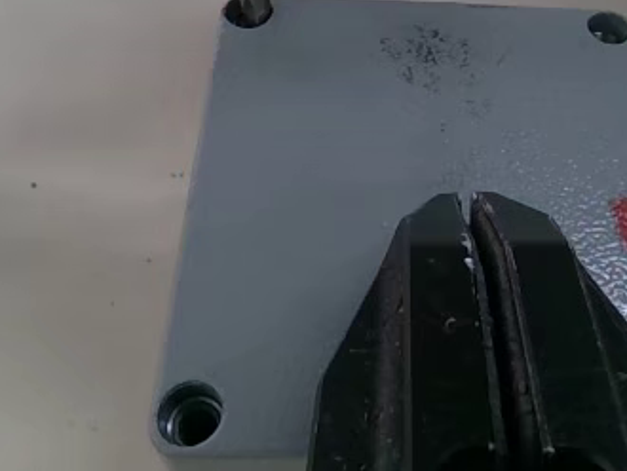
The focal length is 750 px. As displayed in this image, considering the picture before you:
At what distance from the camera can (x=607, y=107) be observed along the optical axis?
0.370ft

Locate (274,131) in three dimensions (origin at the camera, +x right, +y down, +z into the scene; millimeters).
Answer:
(-6, -16, 113)

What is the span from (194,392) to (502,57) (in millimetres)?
71

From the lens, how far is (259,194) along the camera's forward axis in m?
0.108

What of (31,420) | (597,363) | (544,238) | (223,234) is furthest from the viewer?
(31,420)

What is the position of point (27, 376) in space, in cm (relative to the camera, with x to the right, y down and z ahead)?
(-5.4, 2.6, 15.2)

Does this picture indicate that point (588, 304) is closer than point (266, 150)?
Yes

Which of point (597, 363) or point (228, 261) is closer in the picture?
point (597, 363)

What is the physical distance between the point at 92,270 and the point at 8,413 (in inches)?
1.21

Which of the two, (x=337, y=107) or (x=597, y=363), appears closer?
(x=597, y=363)

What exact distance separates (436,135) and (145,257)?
0.076 m

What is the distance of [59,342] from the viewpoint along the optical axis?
0.154 m

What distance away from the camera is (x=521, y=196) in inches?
4.17

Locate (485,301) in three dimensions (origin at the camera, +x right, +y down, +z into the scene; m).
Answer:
(0.018, 0.007, 0.078)

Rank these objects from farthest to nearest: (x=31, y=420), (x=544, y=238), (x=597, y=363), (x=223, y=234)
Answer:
(x=31, y=420) → (x=223, y=234) → (x=544, y=238) → (x=597, y=363)

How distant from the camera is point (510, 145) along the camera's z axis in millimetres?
112

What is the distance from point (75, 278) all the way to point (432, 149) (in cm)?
8.5

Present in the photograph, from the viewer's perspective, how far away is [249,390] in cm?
9.4

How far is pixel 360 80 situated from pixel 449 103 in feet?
0.048

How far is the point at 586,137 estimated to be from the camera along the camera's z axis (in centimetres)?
11.0

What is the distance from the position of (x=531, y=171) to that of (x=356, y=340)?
48mm

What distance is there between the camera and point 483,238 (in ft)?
0.297

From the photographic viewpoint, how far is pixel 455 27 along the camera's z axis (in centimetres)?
12.3
